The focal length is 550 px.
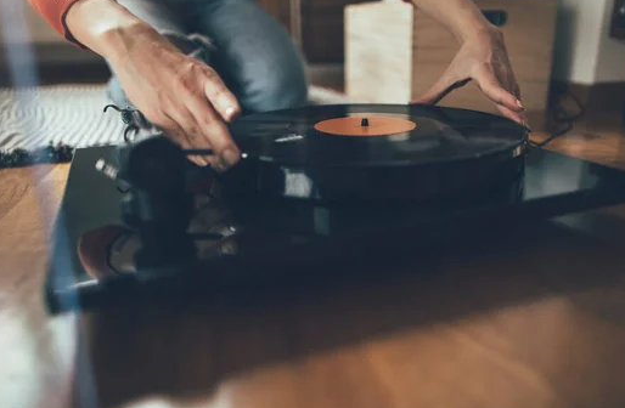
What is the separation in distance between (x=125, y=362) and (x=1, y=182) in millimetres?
648

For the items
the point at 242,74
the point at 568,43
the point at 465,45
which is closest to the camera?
the point at 465,45

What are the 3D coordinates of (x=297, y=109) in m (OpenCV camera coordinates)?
(-0.02, -0.12, 0.69)

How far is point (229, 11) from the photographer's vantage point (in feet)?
4.25

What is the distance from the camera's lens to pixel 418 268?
0.50m

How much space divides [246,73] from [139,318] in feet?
3.01

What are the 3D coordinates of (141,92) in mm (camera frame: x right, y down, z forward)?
(-178, -116, 568)

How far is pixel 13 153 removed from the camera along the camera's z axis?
993mm

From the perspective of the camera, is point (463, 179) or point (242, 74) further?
point (242, 74)

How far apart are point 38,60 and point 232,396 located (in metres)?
2.59

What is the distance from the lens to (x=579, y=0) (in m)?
1.51

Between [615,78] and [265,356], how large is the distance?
1.50 meters

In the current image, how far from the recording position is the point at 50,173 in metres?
0.95

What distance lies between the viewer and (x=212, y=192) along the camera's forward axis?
530 mm

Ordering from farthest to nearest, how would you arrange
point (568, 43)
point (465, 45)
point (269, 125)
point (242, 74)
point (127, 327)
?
point (568, 43), point (242, 74), point (465, 45), point (269, 125), point (127, 327)

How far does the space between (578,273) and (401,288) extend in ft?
0.53

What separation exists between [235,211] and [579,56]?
143cm

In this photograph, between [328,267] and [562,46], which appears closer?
[328,267]

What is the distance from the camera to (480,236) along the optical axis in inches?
22.1

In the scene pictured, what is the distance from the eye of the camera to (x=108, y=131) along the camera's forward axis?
1.26 meters

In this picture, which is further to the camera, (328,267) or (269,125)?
(269,125)

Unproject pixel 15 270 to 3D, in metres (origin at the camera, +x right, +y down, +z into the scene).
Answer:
(-0.30, 0.07, 0.55)

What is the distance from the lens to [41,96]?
1.88 m
